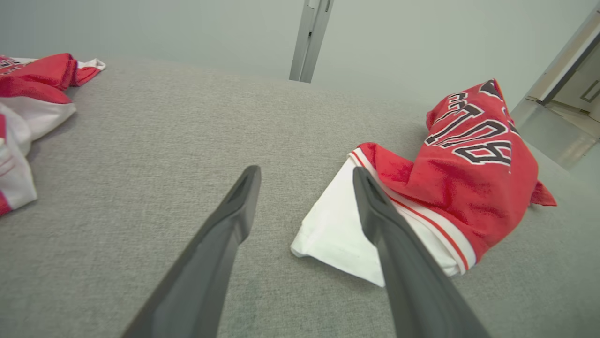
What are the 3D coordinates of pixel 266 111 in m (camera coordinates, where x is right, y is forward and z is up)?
(-0.046, 0.308, 0.068)

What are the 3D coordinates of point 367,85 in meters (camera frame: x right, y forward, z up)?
(0.242, 0.816, 0.273)

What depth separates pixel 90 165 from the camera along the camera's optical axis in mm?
183

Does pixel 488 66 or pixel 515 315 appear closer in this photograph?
pixel 515 315

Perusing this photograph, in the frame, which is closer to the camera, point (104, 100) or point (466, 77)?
point (104, 100)

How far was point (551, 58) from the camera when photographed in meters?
0.859

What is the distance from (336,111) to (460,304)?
328 millimetres

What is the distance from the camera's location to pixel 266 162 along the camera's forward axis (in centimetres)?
23.4

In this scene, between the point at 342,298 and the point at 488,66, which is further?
the point at 488,66

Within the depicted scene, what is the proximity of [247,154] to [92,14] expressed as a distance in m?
0.683

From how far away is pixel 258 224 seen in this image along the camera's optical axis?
0.600 feet

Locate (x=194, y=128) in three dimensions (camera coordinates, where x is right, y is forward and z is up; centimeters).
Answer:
(-11.5, 24.7, 3.6)

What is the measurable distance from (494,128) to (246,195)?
24.6 centimetres

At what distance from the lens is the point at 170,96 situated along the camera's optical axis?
284 mm

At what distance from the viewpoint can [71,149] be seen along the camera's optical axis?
0.624 feet

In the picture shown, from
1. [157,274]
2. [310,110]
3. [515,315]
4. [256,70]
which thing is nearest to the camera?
[157,274]

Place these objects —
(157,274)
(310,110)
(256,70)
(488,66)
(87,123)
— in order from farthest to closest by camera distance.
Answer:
(488,66) → (256,70) → (310,110) → (87,123) → (157,274)

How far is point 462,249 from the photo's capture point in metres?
0.176

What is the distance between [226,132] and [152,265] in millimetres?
147

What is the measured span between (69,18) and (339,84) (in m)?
0.778

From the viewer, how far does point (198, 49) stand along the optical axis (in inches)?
25.57

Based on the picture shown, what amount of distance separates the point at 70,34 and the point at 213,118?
65.3 cm

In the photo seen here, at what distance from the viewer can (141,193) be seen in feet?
0.580
